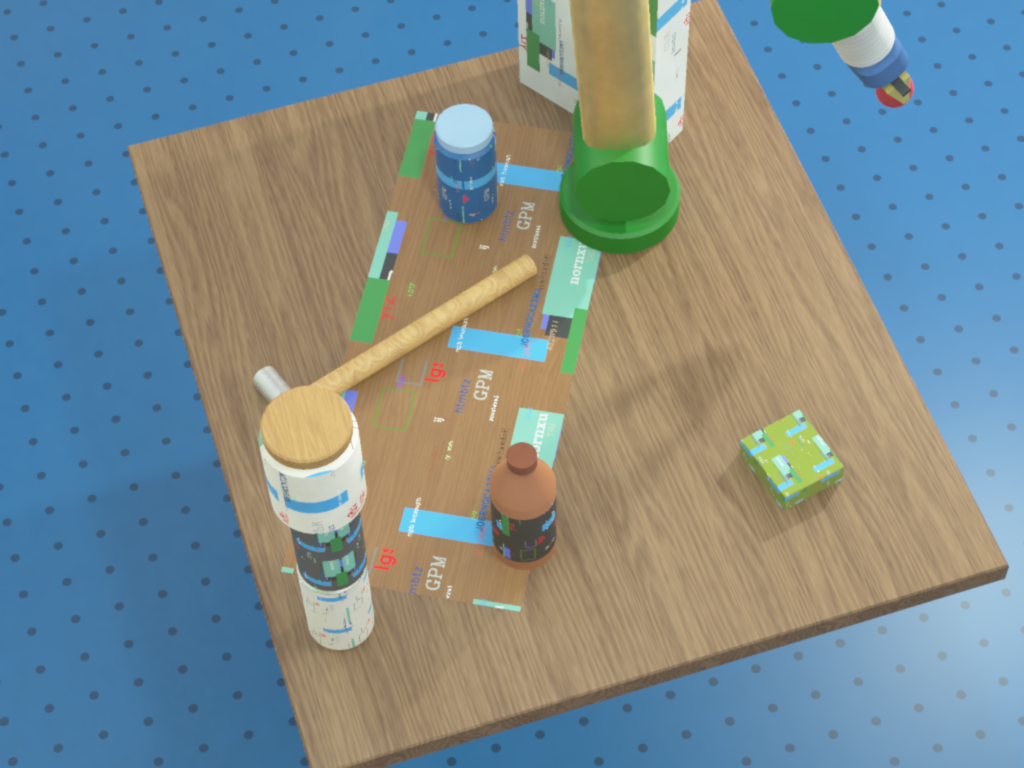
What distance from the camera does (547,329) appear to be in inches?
95.68

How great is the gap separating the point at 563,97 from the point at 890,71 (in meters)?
0.454

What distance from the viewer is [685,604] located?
2237mm

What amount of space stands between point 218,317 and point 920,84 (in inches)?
56.82

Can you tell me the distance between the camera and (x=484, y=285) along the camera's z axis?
243.4 cm

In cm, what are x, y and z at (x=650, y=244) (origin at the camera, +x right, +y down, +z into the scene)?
(15.4, -15.5, 248.1)

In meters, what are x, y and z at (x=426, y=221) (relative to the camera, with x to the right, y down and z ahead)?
(-0.096, -0.183, 2.518)

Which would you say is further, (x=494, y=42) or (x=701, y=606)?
(x=494, y=42)

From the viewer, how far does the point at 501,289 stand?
244.0cm

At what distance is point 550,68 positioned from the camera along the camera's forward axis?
2.570 metres

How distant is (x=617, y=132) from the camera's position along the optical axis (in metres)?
2.355

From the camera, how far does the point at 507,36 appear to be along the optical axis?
139.20 inches

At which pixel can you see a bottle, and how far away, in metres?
(523, 508), 2.166 metres

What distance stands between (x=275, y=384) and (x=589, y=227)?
15.36 inches

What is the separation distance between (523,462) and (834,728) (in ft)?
2.932

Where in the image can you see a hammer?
(409, 333)

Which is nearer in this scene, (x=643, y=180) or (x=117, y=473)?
(x=643, y=180)

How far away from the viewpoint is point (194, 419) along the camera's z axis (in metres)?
3.139

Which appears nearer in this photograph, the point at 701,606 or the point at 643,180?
the point at 701,606
